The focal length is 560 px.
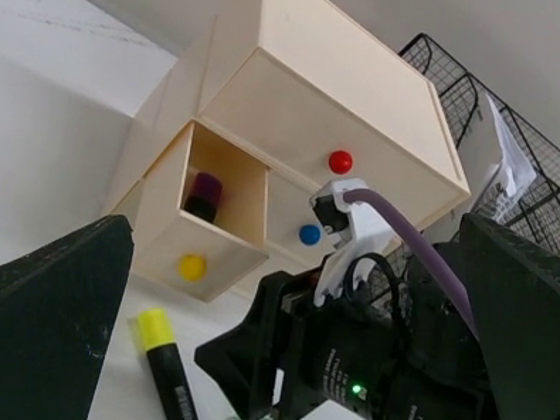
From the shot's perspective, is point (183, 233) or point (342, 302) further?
point (183, 233)

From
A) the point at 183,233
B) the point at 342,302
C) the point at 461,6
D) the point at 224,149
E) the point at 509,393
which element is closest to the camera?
the point at 509,393

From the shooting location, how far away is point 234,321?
552mm

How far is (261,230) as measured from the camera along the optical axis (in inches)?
16.16

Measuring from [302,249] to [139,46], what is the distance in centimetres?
36.6

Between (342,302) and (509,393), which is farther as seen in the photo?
(342,302)

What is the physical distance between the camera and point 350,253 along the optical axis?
1.095 feet

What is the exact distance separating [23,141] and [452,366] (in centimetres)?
41.6

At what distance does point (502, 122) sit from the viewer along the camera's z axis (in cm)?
62.4

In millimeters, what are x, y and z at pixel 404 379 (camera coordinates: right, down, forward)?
(69, 92, 308)

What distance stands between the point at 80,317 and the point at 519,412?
0.303 feet

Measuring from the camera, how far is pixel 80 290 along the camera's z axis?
4.86 inches

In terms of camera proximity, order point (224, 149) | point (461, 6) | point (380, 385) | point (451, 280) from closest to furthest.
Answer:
point (451, 280) < point (380, 385) < point (224, 149) < point (461, 6)

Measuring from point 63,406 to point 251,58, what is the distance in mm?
297

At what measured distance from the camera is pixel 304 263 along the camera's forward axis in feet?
1.75

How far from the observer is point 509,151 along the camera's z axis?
1.921 feet

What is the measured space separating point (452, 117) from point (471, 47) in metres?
0.11

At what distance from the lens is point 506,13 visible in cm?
71.8

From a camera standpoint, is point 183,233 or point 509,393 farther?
point 183,233

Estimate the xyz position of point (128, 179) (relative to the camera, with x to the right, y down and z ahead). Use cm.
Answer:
(-13.2, -2.7, 49.4)

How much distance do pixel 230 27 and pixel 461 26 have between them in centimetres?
41.7

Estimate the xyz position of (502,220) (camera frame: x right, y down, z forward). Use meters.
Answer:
(0.239, 0.011, 0.584)

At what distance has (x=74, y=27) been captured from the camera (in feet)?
2.10
